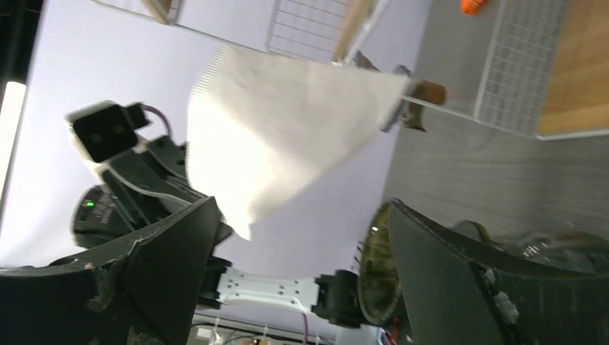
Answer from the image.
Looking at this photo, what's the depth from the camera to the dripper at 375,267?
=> Its depth is about 30.3 centimeters.
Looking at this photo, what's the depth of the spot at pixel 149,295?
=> Its depth is about 8.9 centimeters.
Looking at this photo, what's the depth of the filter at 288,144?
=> Its depth is about 15.1 centimeters.
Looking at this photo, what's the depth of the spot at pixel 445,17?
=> Its depth is about 66.6 centimeters.
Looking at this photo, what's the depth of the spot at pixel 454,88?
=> Its depth is about 55.6 centimeters.
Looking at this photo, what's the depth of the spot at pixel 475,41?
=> Its depth is about 52.3 centimeters.
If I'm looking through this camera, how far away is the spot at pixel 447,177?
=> Roughly 51.1 centimeters from the viewpoint.
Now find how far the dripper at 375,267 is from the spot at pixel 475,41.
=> Somewhere around 44.4 centimeters.
